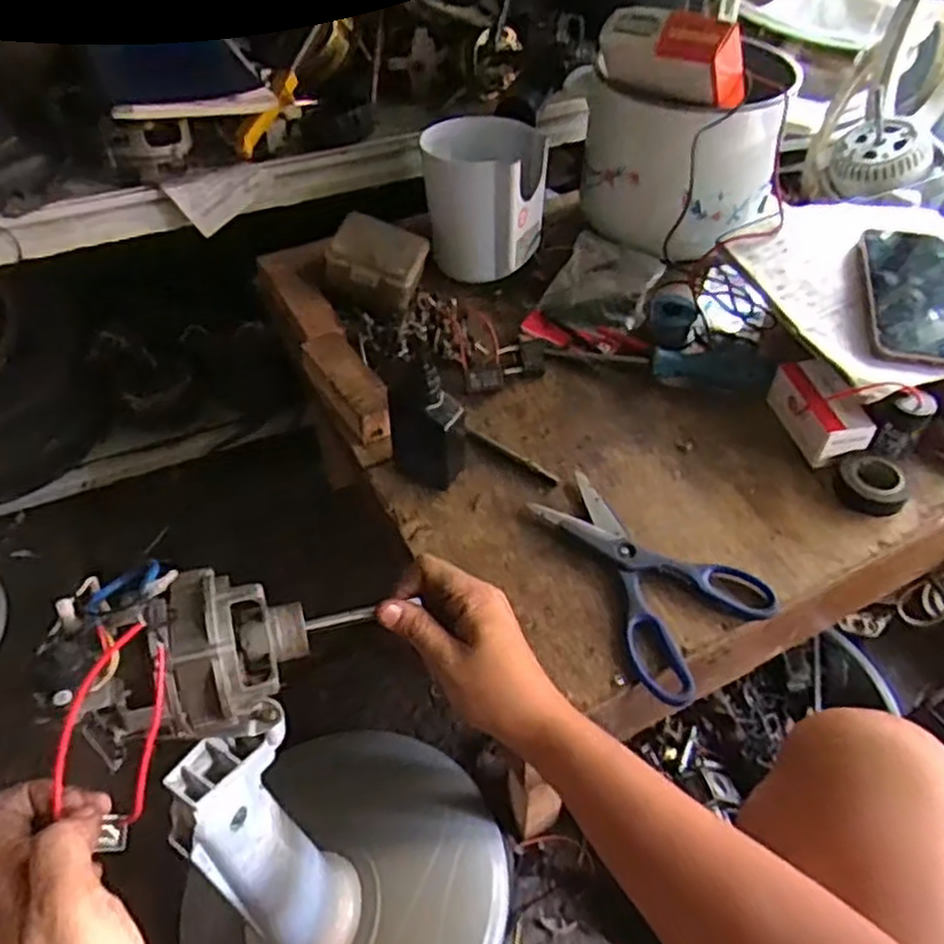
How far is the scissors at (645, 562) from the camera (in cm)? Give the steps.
Edges: (576, 472), (740, 619)
True size across the line of sight ≈ 16.8 cm
Size in pixels = sqrt((740 - 576)^2 + (619 - 472)^2) = 220 px
Focal length ≈ 750 px
Depth = focal length * true size / size in pixels = 750 * 16.8 / 220 = 57.3 cm
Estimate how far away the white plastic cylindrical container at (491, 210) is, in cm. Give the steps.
Edges: (483, 115), (483, 284)
True size across the line of sight ≈ 17.7 cm
Size in pixels = 284 - 115 = 169 px
Depth = focal length * true size / size in pixels = 750 * 17.7 / 169 = 78.6 cm
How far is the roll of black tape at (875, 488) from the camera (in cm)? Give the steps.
Edges: (833, 484), (907, 484)
True size across the line of sight ≈ 6.2 cm
Size in pixels = 907 - 833 = 74 px
Depth = focal length * true size / size in pixels = 750 * 6.2 / 74 = 62.8 cm
